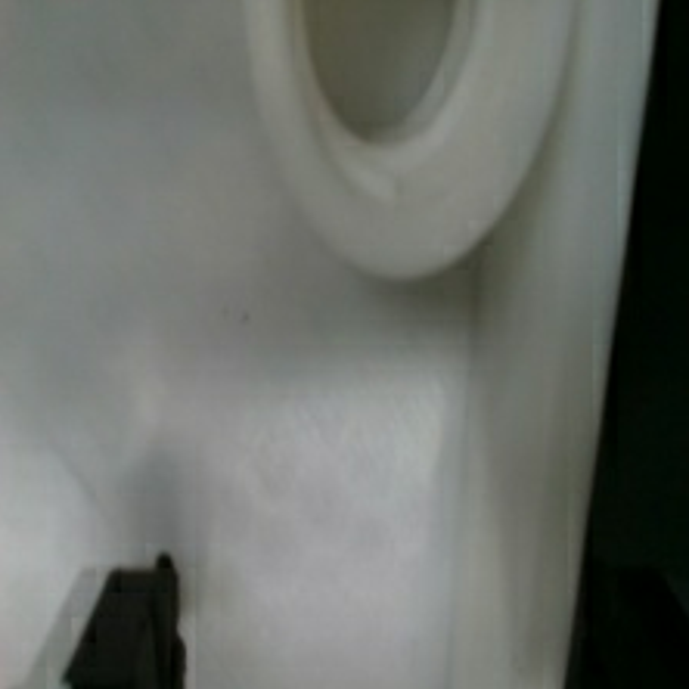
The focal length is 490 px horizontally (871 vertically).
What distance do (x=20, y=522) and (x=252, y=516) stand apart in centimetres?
4.0

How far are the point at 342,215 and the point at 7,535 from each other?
0.07 meters

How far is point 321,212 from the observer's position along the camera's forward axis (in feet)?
0.26

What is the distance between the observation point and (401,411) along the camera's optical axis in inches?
3.48

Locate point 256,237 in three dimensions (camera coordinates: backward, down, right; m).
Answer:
(-0.080, -0.010, -0.014)

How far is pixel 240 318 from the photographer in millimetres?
83

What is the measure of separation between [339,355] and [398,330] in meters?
0.01

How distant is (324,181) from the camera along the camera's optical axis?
77 mm

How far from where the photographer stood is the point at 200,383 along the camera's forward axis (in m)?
0.09

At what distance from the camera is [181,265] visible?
0.263 ft

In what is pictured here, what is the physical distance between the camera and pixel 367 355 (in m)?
0.09

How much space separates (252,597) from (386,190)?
0.164 ft

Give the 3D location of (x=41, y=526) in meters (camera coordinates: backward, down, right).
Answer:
(-0.088, 0.018, -0.053)

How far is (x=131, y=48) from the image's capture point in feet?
0.24

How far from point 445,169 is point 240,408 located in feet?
0.14

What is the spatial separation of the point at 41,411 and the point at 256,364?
0.04 meters

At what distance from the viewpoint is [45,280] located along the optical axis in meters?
0.08

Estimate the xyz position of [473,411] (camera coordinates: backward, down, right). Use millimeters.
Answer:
(-86, 7, 23)
